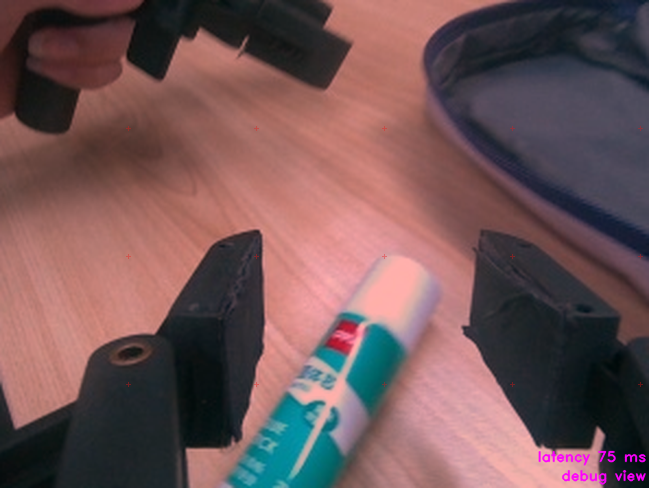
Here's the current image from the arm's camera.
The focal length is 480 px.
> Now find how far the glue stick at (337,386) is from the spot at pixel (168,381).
75mm
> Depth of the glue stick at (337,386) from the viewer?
129mm
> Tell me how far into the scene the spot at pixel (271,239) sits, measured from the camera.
199mm
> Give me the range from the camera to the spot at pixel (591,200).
180mm
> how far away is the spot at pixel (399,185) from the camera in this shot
211mm
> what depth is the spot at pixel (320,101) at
262mm
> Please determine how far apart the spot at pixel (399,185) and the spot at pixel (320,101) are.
81mm
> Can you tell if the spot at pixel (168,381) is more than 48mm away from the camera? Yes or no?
yes
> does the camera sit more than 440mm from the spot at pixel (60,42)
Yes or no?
no
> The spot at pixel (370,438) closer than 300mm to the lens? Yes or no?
yes
